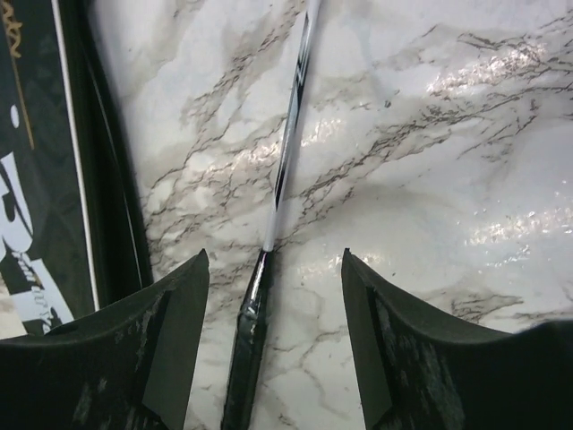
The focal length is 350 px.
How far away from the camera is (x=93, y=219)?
24.7 cm

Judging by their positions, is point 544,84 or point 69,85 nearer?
point 544,84

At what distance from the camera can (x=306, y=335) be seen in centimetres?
26.3

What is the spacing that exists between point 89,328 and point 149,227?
22.0 cm

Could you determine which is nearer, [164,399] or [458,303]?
[164,399]

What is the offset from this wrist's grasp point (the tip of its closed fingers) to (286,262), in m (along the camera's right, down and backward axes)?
(0.004, 0.013, -0.103)

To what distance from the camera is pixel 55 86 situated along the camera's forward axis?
0.767 ft

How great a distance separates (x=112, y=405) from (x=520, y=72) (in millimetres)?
221

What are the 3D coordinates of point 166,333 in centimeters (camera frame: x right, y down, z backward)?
(-3.4, 3.2, -9.6)

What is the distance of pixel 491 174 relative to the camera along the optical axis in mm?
196

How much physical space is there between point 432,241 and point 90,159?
0.766 ft

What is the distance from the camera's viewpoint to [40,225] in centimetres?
27.5

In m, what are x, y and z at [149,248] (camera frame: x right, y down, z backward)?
(-0.115, 0.026, -0.290)

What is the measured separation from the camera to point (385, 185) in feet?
0.71

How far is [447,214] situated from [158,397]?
0.596 ft

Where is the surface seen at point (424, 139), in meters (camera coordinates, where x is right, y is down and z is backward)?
(0.079, -0.045, -0.203)

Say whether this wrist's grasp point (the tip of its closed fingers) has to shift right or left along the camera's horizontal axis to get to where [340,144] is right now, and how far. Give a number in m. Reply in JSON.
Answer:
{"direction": "right", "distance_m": 0.038}

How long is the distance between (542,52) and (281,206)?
0.17m

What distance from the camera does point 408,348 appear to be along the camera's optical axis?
2.68 inches

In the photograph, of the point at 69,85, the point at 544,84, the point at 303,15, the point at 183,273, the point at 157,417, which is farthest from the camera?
the point at 69,85

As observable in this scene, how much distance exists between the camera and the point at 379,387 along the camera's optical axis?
90 millimetres

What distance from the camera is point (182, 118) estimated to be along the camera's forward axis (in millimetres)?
249

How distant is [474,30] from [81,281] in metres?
0.31

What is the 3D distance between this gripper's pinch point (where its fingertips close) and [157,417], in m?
0.07

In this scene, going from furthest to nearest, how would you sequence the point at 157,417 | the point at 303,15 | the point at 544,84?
the point at 303,15 → the point at 544,84 → the point at 157,417

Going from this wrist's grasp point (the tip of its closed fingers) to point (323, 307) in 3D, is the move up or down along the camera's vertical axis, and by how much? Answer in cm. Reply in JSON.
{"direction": "down", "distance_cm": 4.5}
